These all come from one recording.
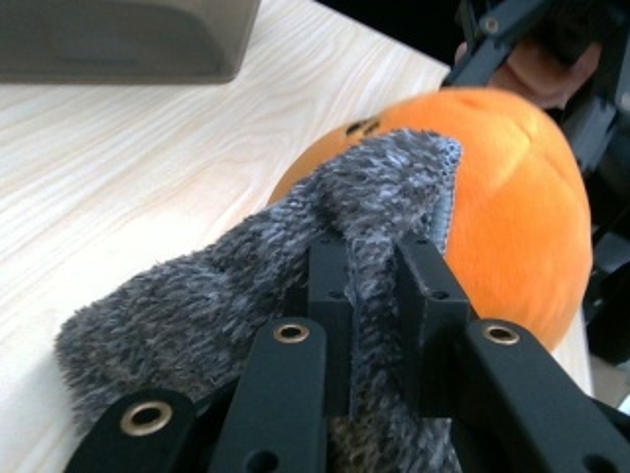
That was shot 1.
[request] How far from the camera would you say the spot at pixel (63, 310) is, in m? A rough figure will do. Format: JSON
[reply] {"result_m": 0.18}
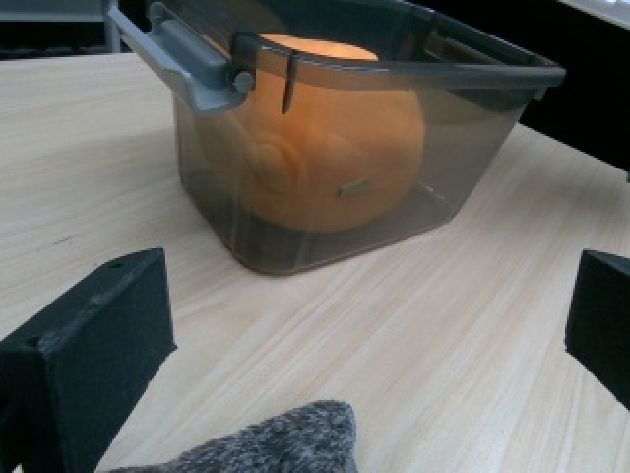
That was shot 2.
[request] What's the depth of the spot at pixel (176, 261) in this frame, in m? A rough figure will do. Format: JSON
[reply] {"result_m": 0.24}
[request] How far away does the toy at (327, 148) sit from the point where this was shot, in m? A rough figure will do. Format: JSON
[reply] {"result_m": 0.20}
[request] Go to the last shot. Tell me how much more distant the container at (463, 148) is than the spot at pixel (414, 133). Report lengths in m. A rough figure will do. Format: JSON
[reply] {"result_m": 0.04}
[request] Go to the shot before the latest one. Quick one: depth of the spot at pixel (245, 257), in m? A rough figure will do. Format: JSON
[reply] {"result_m": 0.11}
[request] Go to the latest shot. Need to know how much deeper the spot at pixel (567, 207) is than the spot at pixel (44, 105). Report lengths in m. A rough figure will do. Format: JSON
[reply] {"result_m": 0.06}
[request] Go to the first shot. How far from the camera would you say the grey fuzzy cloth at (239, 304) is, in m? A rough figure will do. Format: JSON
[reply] {"result_m": 0.10}
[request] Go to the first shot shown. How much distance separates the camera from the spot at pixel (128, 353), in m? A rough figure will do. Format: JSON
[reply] {"result_m": 0.12}
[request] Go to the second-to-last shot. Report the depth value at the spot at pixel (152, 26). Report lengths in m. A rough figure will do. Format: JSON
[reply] {"result_m": 0.27}
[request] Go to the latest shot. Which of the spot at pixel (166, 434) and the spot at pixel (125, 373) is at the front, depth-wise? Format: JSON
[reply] {"result": "spot at pixel (125, 373)"}
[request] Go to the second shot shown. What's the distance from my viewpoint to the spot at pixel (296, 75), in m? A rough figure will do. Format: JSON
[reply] {"result_m": 0.16}
